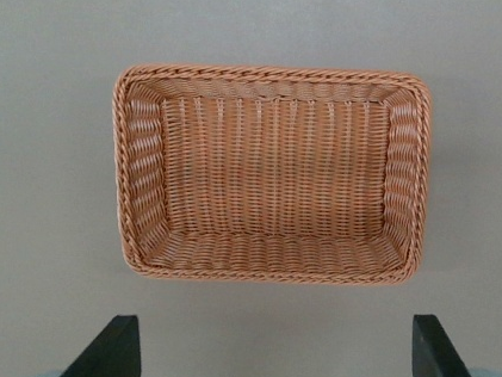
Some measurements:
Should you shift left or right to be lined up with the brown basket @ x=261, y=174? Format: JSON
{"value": "left"}

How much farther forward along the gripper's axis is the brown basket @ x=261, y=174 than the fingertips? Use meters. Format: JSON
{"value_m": 0.403}

